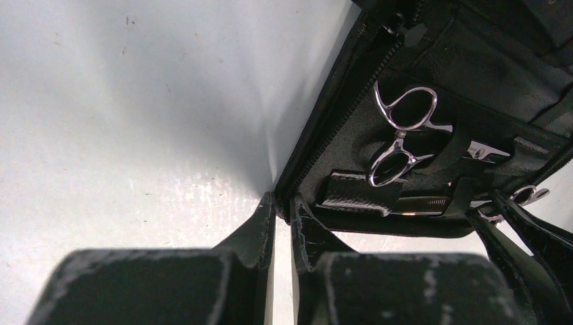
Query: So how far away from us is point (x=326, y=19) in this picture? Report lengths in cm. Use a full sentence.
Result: Looking through the camera, point (x=326, y=19) is about 10.7 cm away.
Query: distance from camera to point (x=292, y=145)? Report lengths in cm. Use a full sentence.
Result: Seen from the camera, point (x=292, y=145) lies at a depth of 13.7 cm.
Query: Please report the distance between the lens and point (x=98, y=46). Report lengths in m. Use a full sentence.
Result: The distance from the camera to point (x=98, y=46) is 0.089 m.
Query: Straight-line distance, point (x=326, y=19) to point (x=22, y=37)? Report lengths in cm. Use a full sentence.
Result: The vector from point (x=326, y=19) to point (x=22, y=37) has a length of 9.4 cm.
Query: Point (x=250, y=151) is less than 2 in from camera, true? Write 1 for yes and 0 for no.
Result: 0
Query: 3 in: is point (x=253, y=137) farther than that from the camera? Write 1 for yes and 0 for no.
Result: 1
